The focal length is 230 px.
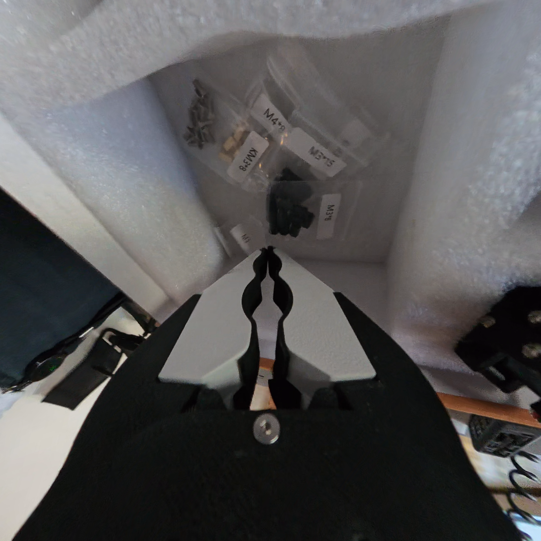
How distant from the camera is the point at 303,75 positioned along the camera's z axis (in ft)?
0.296

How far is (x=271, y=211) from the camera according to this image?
0.130 meters

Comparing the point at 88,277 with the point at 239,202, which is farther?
the point at 88,277

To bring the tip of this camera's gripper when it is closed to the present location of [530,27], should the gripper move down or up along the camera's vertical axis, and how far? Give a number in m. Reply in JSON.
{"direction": "up", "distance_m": 0.024}

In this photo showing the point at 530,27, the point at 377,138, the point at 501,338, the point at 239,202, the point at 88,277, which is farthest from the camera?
the point at 88,277

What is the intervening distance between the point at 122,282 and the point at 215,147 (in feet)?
0.276

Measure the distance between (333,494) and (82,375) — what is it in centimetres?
273.4

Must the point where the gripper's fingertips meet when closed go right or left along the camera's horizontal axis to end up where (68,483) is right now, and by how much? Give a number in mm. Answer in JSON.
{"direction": "left", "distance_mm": 39}

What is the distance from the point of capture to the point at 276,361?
8.3 cm

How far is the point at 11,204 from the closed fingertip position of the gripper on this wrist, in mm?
218

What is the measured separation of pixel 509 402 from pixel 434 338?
2.05 inches

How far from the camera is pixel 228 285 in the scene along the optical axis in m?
0.101

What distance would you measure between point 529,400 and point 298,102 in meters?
0.169

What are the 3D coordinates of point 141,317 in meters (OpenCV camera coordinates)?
(-1.332, 0.488, 2.345)

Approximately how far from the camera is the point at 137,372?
0.066 metres

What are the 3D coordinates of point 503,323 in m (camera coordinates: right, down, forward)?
(0.081, 0.019, 0.079)

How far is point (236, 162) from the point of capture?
0.400 feet

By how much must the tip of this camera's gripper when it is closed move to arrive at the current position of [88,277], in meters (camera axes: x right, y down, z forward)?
(-0.193, 0.020, 0.089)

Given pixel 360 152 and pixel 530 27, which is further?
pixel 360 152

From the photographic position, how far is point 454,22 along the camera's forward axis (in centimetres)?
6.5

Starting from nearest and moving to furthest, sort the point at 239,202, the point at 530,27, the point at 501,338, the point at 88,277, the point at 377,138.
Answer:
the point at 530,27 < the point at 501,338 < the point at 377,138 < the point at 239,202 < the point at 88,277

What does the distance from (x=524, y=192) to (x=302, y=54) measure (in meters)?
0.086

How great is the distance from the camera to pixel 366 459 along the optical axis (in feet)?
0.149

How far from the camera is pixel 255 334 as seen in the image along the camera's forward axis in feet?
0.253

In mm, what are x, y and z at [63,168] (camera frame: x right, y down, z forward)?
(-73, -36, 80)
